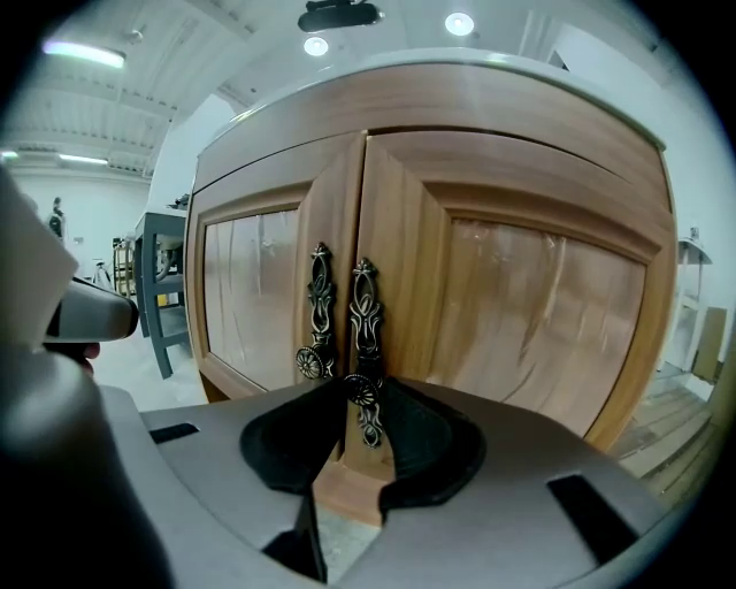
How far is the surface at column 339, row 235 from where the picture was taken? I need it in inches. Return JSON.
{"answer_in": 4}
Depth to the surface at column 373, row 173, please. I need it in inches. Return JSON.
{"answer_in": 4}
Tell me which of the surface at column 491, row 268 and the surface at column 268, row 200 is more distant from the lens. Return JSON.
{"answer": "surface at column 268, row 200"}
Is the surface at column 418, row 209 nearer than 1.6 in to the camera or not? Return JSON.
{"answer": false}
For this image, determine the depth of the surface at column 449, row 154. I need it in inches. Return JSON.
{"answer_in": 3}
